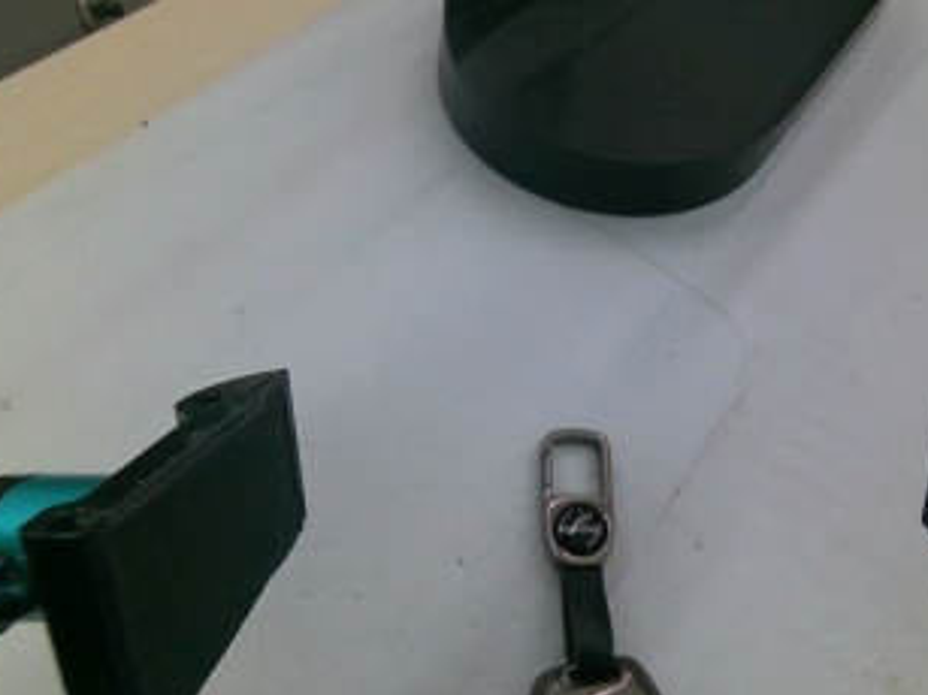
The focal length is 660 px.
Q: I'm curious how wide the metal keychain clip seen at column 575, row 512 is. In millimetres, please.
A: 20 mm
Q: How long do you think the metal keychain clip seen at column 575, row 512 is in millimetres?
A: 41 mm
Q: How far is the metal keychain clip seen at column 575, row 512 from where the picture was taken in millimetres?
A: 190 mm
